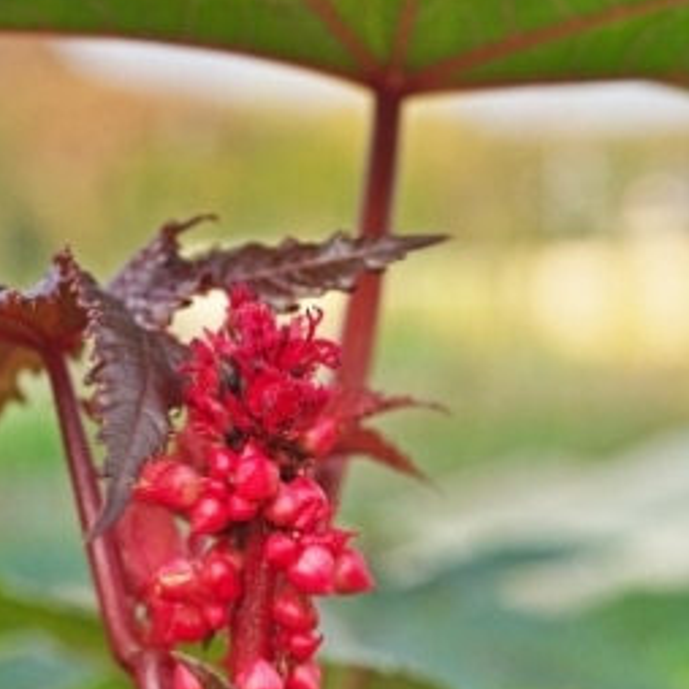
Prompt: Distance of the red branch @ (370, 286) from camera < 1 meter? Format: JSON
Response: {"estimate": true}

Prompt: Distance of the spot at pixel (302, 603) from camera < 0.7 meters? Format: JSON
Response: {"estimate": true}

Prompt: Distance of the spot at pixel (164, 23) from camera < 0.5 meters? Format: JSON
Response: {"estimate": false}

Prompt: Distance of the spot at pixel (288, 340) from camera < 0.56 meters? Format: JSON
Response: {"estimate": true}

